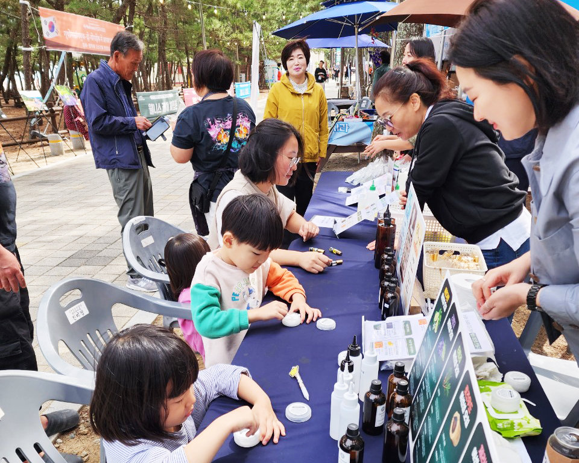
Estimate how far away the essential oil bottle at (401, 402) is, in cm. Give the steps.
Edges: (400, 379), (408, 425)
Physical size ~ 12.0 cm
Size in pixels = sqrt((408 - 400)**2 + (425 - 379)**2) = 47 px
Focal length ~ 410 px
Distance from the camera = focal length * physical size / size in pixels = 410 * 12.0 / 47 = 104.7 cm
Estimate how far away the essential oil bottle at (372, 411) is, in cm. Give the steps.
Edges: (375, 379), (372, 435)
Physical size ~ 15.5 cm
Size in pixels = sqrt((375 - 372)**2 + (435 - 379)**2) = 56 px
Distance from the camera = focal length * physical size / size in pixels = 410 * 15.5 / 56 = 113.5 cm
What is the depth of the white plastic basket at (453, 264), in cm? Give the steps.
Edges: (422, 269), (487, 269)
Physical size ~ 28.2 cm
Size in pixels = 487 - 422 = 65 px
Distance from the camera = focal length * physical size / size in pixels = 410 * 28.2 / 65 = 177.9 cm
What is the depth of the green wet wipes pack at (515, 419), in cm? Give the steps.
Edges: (479, 380), (525, 436)
Physical size ~ 18.9 cm
Size in pixels = sqrt((525 - 479)**2 + (436 - 380)**2) = 72 px
Distance from the camera = focal length * physical size / size in pixels = 410 * 18.9 / 72 = 107.6 cm
